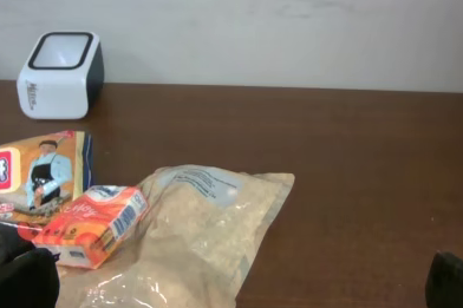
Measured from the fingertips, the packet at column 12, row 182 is 13 in away.
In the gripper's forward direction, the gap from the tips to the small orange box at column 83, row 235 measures 6 in.
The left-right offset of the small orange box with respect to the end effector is 4 in left.
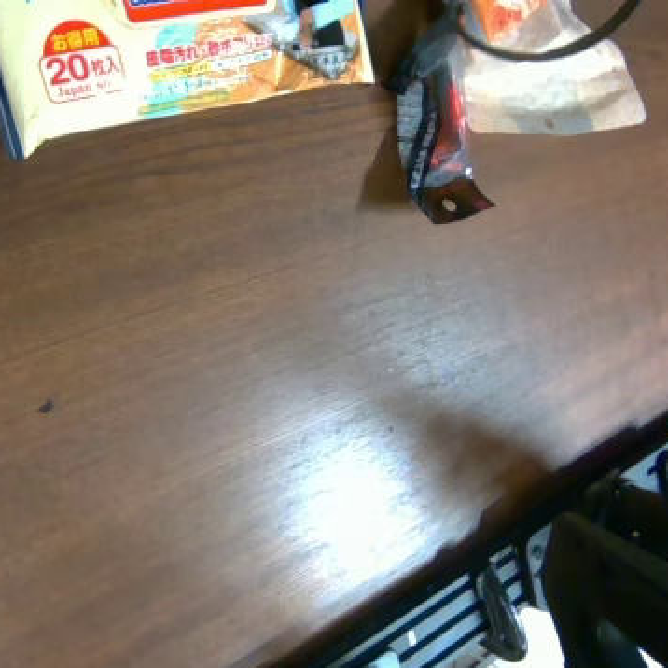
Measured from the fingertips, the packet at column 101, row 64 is 11 in away.
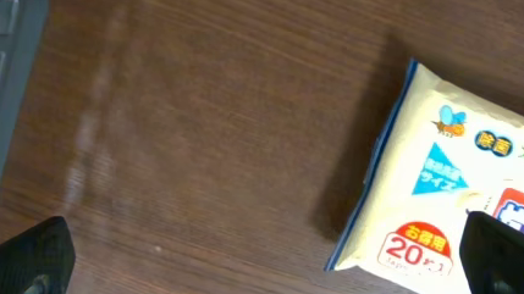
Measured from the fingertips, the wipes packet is 7 in away.
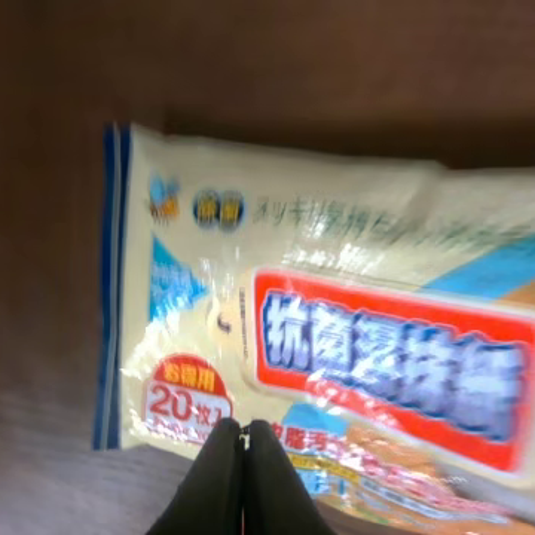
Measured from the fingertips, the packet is 3 in away.
